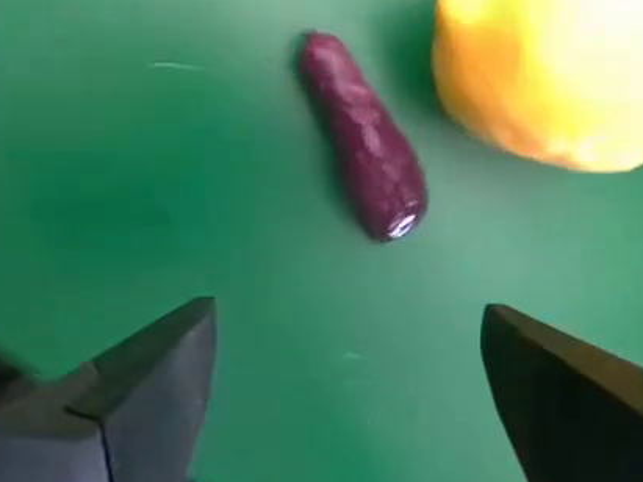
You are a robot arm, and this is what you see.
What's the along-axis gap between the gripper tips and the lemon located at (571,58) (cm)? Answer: 0.9
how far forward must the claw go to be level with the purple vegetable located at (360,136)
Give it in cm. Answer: 3.4
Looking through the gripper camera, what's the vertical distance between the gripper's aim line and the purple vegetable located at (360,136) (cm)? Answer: up 3.3
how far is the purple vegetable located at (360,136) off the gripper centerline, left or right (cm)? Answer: right 0.4
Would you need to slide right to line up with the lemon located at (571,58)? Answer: yes
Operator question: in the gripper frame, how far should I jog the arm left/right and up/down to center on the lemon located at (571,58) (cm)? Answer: right 4.2 and up 5.3
